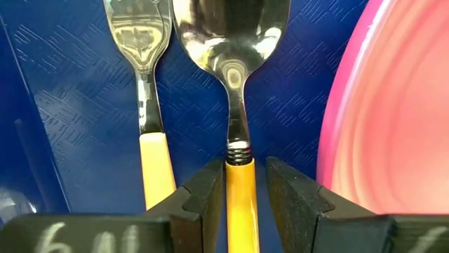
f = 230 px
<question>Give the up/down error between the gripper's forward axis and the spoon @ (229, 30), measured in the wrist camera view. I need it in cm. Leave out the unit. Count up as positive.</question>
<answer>+6.1</answer>
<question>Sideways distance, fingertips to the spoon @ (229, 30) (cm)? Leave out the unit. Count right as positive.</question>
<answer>-0.9</answer>
